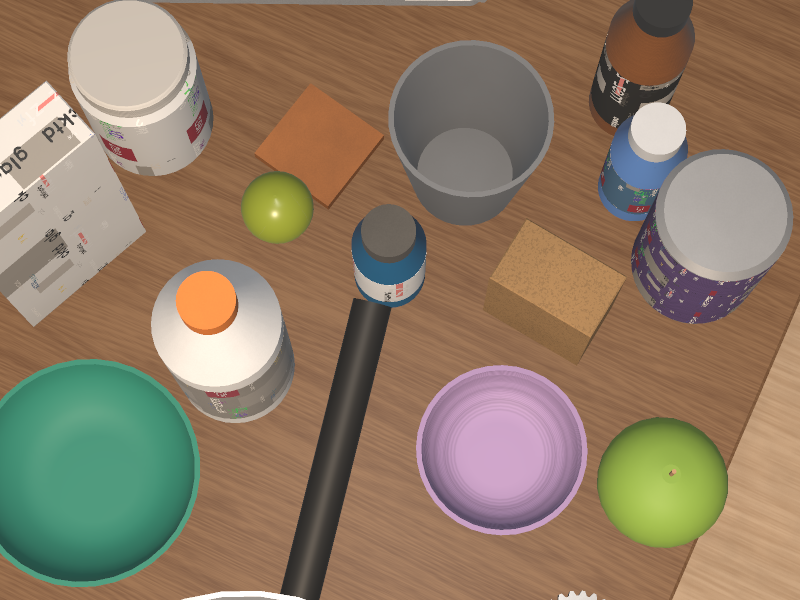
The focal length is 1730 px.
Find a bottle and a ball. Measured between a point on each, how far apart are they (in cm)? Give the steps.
Bottle: pixel (224, 340), depth ≈ 87.7 cm
Ball: pixel (277, 207), depth ≈ 99.6 cm
Gap across the image ≈ 7.6 cm
Depth gap = 99.6 - 87.7 = 11.9 cm
Distance = √(gap across the image² + depth gap²) = √(7.6² + 11.9²) = 14.1 cm
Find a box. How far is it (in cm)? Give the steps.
Location: (552, 291)
Opposite edges: (500, 261), (602, 321)
Size in the image = √((602 - 500)² + (321 - 261)²) = 118 px
Real size ≈ 6.5 cm
Depth = focal length · real size / size in the image = 1730 · 6.5 / 118 = 95.3 cm
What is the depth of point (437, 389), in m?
1.013
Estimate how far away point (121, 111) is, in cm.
93.7
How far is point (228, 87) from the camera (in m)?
1.058
